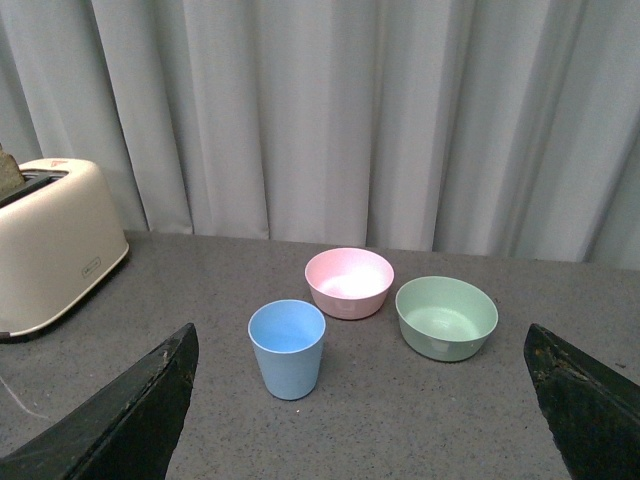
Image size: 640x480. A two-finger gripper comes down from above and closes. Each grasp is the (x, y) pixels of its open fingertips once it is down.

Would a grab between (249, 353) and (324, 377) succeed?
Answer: Yes

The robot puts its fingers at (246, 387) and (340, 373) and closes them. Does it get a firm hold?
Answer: No

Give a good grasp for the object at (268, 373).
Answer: [[244, 371], [335, 359]]

